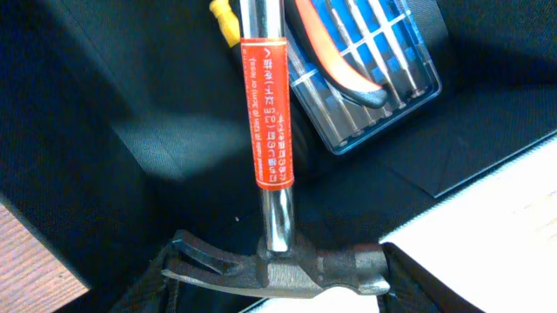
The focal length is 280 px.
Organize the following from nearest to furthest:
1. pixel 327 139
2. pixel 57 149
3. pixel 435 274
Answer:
pixel 57 149
pixel 327 139
pixel 435 274

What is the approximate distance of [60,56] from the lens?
0.144 meters

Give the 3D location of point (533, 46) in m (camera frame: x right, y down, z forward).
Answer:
(0.115, -0.050, 0.127)

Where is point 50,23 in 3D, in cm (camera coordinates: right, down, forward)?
(-11.6, -6.7, 14.1)

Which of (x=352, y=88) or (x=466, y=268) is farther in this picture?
(x=466, y=268)

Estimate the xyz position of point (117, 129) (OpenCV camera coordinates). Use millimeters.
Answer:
(-90, -15, 155)

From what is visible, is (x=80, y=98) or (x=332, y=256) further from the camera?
(x=80, y=98)

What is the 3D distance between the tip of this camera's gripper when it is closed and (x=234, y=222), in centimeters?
8.4

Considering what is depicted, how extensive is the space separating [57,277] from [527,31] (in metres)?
0.286

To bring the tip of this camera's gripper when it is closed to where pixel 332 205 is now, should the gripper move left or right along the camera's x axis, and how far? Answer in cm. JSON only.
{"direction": "right", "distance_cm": 2.6}

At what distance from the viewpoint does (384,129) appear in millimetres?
169

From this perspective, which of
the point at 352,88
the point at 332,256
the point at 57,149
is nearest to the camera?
the point at 332,256

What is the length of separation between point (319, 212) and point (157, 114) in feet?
0.336

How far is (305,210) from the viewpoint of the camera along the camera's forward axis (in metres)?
0.147

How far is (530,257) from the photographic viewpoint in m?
0.209

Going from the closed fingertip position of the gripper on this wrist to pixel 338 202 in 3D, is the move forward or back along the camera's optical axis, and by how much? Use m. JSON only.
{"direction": "forward", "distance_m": 0.044}

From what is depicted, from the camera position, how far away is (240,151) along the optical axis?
16.6 cm

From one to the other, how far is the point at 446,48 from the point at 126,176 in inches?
7.67

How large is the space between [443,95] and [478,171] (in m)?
0.081

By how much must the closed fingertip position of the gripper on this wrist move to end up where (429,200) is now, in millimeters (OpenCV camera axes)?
(58, -17, 12)

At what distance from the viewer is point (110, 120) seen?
15.4 centimetres

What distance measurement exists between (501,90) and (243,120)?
0.139 meters

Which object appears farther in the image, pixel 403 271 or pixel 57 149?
pixel 57 149

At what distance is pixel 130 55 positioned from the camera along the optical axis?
0.486 feet

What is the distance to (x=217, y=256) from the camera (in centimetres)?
9.3

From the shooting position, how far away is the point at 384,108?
166mm

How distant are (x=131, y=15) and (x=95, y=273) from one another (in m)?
0.124
